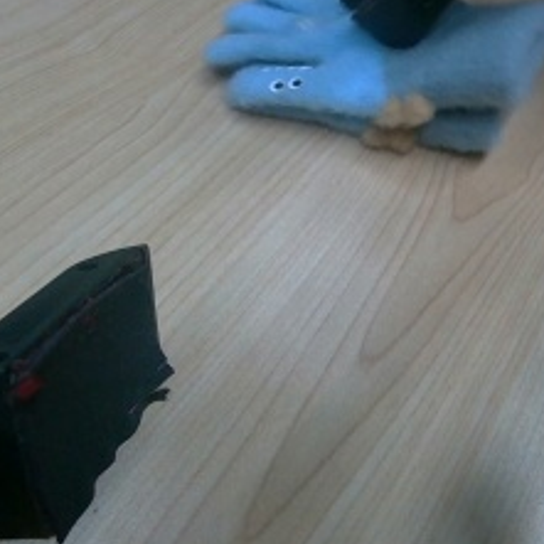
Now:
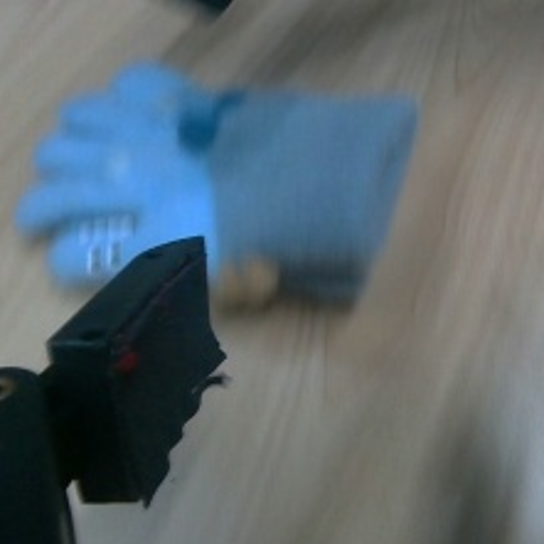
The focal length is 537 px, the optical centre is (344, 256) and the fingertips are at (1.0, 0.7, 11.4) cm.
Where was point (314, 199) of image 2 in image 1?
[478, 52]
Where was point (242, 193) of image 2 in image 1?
[413, 50]
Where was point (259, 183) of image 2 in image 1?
[430, 44]
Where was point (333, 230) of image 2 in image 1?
[491, 72]
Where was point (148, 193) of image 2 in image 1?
[329, 47]
